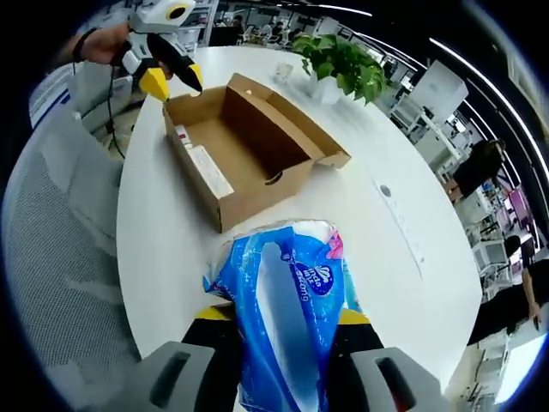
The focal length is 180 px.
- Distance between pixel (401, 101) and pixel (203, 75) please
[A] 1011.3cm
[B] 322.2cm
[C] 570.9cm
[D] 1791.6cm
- [B]
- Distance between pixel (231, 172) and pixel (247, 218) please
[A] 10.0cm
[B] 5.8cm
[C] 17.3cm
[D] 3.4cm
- [A]
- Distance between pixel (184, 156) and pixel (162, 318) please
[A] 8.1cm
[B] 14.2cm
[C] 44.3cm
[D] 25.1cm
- [D]
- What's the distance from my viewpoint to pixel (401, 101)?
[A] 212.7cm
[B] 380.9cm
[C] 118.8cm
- [A]
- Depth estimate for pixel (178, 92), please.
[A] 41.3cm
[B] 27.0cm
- [A]
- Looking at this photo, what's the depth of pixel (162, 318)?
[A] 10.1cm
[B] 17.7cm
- [B]
